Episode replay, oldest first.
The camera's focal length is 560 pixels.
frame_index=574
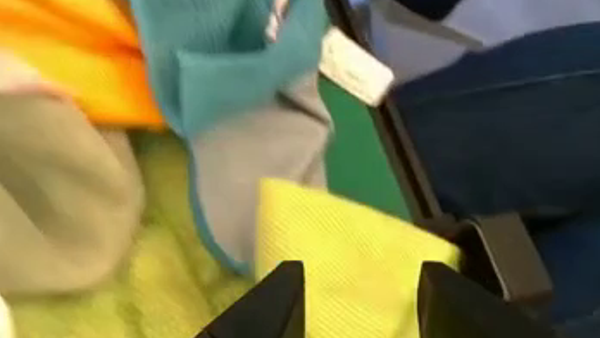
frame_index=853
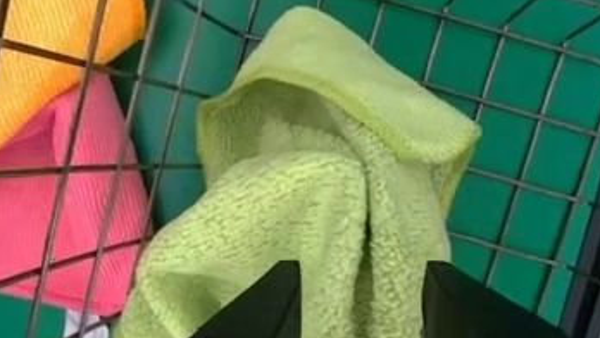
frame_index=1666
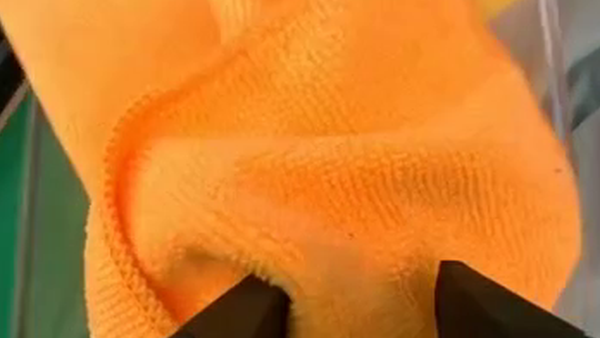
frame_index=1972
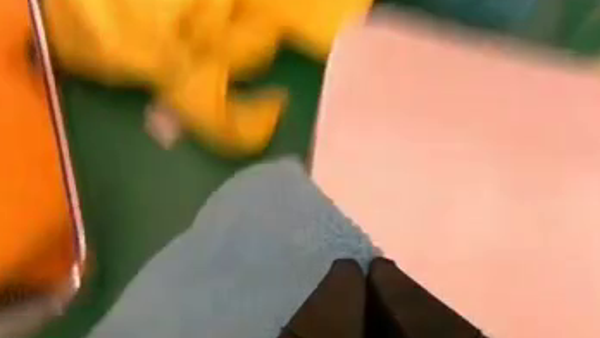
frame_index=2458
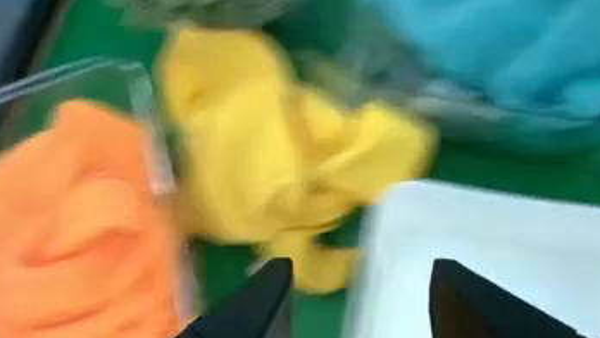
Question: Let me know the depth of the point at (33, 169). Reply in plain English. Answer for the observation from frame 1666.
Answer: Roughly 27.1 cm.

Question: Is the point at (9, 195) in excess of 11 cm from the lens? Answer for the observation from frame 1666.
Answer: Yes

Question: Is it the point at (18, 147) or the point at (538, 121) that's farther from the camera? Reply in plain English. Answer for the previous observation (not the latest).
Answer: The point at (538, 121) is more distant.

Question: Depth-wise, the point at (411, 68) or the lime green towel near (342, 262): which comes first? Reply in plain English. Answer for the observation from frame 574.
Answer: The lime green towel near (342, 262), I think.

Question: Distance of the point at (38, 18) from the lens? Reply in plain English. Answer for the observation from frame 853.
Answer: Estimated at 19.1 cm.

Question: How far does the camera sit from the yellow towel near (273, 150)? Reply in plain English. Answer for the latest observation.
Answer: Approximately 36.1 cm.

